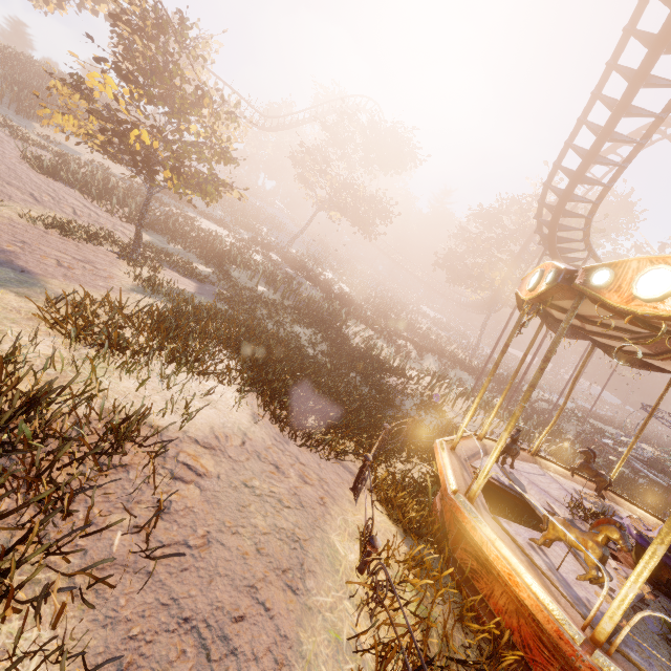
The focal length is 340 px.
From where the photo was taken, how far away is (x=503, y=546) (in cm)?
410

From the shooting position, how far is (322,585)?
3486 mm

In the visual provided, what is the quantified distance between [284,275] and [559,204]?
1625 cm

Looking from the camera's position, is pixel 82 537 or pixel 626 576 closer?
pixel 82 537

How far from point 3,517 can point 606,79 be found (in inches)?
662

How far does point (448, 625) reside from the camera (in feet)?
13.8

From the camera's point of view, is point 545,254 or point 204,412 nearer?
point 204,412

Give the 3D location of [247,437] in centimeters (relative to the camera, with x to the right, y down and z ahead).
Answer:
(-136, 159, 521)

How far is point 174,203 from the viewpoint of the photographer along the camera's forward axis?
25.2 meters

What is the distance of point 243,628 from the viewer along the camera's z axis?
2.60 meters

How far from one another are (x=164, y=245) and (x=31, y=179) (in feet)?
16.9

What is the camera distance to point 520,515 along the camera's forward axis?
889 cm

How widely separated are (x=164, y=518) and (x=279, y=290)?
16.8 meters

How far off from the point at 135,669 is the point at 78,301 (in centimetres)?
565

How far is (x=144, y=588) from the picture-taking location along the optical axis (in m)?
2.49

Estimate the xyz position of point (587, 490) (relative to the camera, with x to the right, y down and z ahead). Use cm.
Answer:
(629, 386, 838)

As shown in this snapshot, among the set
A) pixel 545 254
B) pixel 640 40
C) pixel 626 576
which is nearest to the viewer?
pixel 626 576

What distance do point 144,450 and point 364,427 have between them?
6.17 meters

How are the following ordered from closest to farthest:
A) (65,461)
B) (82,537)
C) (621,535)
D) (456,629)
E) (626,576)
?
(82,537)
(65,461)
(621,535)
(456,629)
(626,576)

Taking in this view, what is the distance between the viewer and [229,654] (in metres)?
2.39

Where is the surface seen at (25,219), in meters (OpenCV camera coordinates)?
(-9.90, -3.70, 10.72)

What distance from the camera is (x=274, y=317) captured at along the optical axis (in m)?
13.1

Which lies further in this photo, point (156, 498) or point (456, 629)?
point (456, 629)
